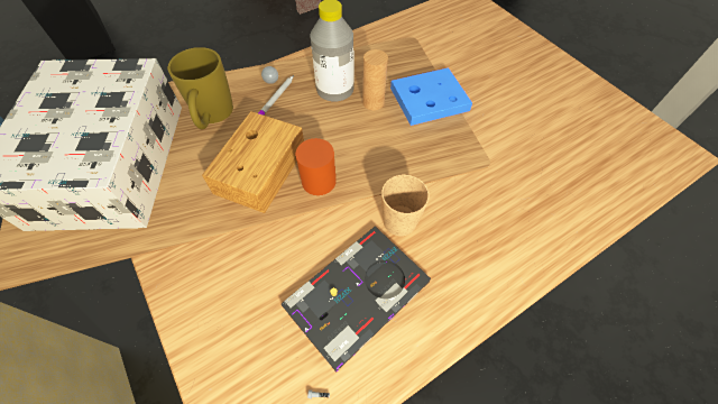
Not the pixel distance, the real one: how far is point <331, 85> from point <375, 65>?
Approx. 3.3 in.
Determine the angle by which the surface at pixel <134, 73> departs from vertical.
Approx. 90°.
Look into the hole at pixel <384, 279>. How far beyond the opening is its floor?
Approx. 0.3 in.
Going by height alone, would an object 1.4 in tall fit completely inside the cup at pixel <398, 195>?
Yes.
